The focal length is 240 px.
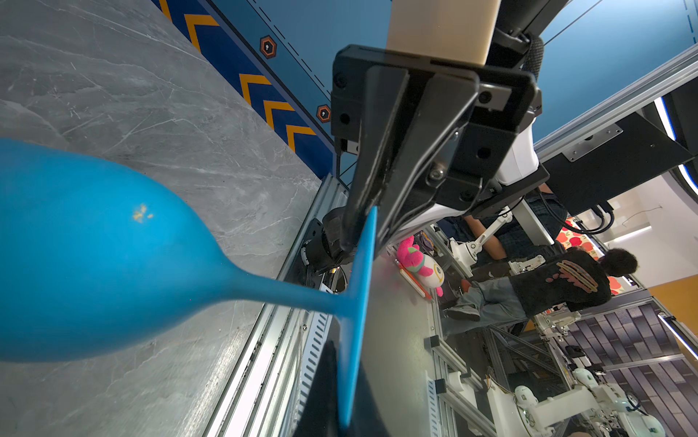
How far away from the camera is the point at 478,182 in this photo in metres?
0.14

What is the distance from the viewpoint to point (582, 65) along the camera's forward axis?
0.50m

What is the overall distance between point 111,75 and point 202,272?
1.566 feet

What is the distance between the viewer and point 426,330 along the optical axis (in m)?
0.74

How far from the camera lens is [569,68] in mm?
511

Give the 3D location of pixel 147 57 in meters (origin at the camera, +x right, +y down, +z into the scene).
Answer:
(-0.355, -0.269, 0.449)

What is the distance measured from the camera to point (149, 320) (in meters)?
0.09

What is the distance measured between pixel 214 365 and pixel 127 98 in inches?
15.57

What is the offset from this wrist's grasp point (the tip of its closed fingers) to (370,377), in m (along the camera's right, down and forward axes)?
(0.061, 0.250, 0.390)

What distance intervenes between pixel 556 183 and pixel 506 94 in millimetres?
805

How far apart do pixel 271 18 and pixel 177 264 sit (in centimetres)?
66.2

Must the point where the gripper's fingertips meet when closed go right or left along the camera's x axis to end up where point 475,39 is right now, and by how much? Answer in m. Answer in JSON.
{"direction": "right", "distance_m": 0.063}

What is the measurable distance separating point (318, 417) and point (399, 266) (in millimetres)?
771

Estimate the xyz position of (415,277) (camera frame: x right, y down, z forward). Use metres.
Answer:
(0.250, 0.195, 0.813)

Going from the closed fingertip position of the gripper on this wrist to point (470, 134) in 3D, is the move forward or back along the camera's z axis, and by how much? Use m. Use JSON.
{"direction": "forward", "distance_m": 0.038}

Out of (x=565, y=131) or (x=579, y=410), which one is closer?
(x=565, y=131)

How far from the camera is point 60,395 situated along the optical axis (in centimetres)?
21.1

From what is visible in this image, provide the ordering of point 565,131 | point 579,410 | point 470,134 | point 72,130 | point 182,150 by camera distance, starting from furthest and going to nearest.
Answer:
1. point 579,410
2. point 565,131
3. point 182,150
4. point 72,130
5. point 470,134

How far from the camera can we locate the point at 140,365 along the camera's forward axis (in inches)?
10.05

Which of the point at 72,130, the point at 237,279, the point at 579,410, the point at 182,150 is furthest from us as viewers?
the point at 579,410

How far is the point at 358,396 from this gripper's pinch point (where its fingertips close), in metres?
0.03

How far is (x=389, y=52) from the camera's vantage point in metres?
0.13

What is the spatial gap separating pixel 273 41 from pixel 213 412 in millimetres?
682

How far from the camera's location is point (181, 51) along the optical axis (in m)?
0.53

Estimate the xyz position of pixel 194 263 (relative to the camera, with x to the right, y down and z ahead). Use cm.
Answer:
(-5.4, 1.7, 9.1)

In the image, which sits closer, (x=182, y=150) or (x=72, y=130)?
(x=72, y=130)

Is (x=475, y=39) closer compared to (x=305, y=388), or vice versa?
(x=475, y=39)
